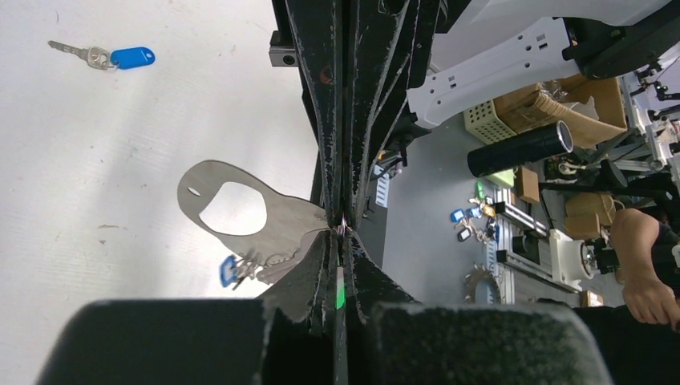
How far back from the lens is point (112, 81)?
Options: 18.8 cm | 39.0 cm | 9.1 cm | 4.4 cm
39.0 cm
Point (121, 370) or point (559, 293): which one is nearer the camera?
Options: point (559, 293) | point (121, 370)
point (121, 370)
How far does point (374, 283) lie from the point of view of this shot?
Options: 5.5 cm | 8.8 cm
8.8 cm
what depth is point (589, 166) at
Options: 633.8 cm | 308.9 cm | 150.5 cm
308.9 cm
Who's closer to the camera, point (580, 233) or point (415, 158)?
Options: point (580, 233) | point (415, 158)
point (415, 158)
